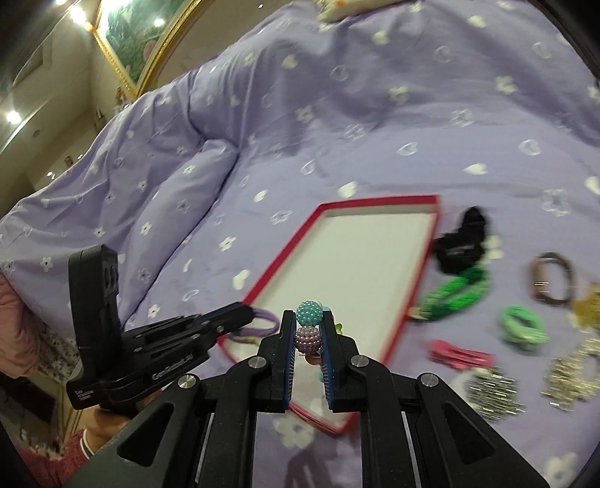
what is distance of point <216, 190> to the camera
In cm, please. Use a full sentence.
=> Point <216, 190> has a depth from the camera of 73.1cm.
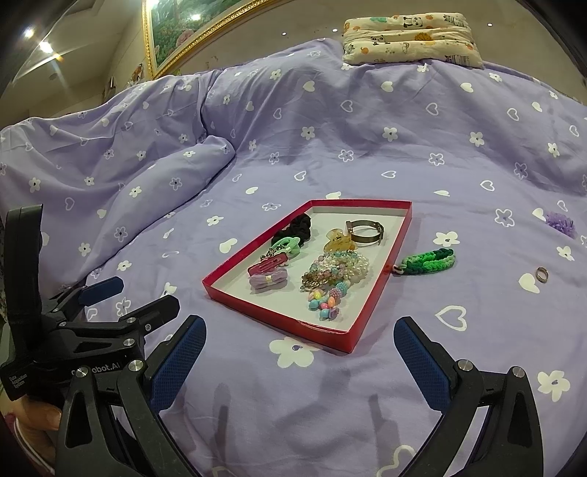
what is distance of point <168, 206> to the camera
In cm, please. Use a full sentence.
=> Point <168, 206> has a depth from the camera of 63.7cm.
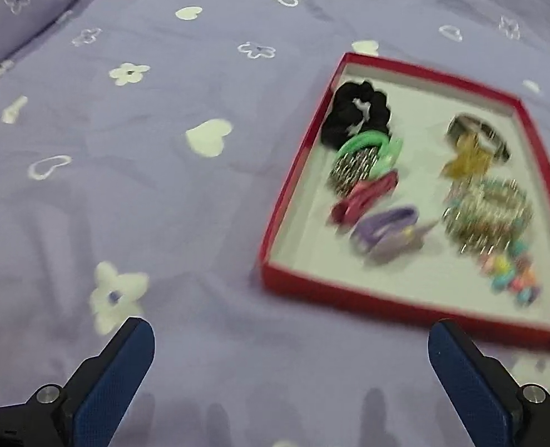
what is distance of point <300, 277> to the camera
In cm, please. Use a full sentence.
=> Point <300, 277> has a depth from the camera of 17.2cm.
